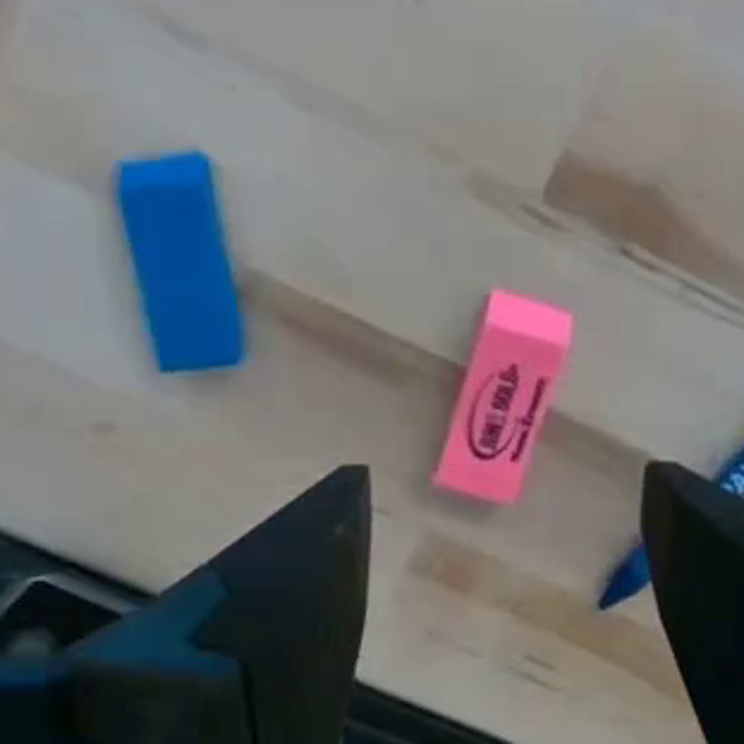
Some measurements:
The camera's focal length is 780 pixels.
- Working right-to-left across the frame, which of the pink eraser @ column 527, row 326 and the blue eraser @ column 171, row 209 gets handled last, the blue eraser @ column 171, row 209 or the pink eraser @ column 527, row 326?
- The blue eraser
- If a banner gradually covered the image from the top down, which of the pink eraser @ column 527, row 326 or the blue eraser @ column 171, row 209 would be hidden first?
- The blue eraser
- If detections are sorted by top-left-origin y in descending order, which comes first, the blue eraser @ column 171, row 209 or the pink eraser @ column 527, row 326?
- The pink eraser
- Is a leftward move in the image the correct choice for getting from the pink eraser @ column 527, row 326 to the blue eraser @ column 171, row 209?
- Yes
